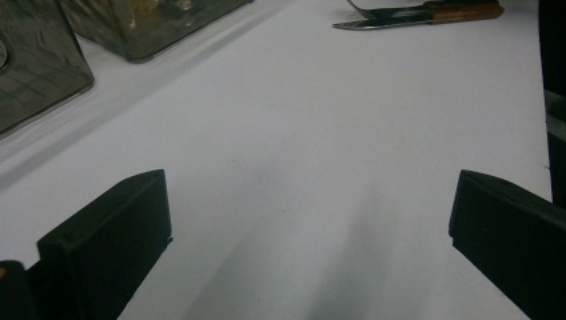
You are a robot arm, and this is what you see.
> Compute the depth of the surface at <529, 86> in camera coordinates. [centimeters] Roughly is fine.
24 cm
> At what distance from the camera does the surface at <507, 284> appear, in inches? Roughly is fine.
3 in
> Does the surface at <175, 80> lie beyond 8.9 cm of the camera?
Yes
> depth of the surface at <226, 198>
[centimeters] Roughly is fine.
14 cm
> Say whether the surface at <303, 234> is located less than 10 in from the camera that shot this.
Yes
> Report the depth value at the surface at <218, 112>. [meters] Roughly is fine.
0.18 m
